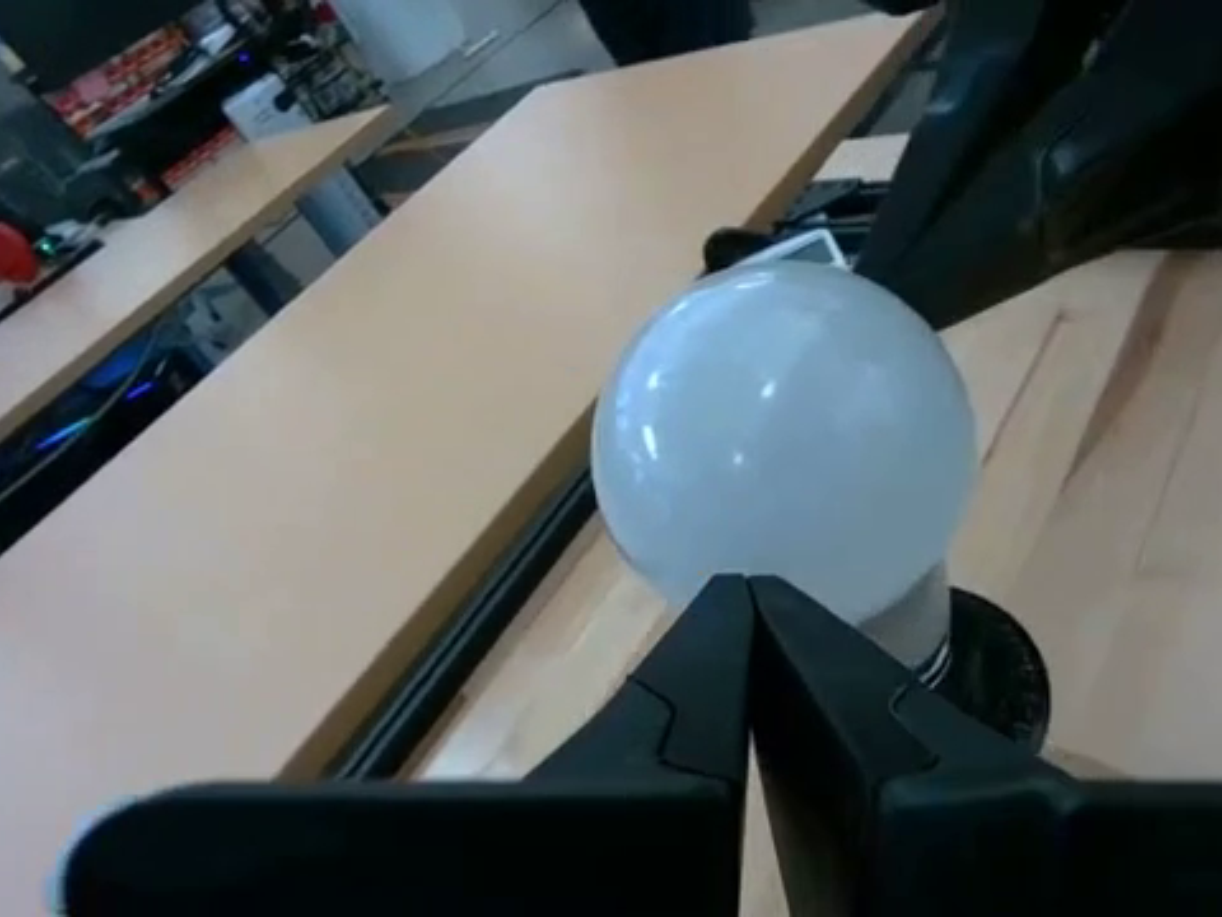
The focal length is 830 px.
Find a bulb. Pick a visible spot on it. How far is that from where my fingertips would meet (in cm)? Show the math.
Where the fingertips would meet: pixel (750, 609), depth ≈ 11.0 cm
Bulb: pixel (782, 444), depth ≈ 11.9 cm
Ahead = object depth - fingertip depth = 11.9 - 11.0 = 0.9 cm
Right of the fingertips ≈ 0.6 cm
Down from the fingertips ≈ -2.2 cm
Distance = √(ahead² + right² + down²) = √(0.9² + 0.6² + (-2.2)²) = 2.5 cm
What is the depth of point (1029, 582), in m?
0.411
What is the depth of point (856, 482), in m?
0.119
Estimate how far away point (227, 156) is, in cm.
229.0
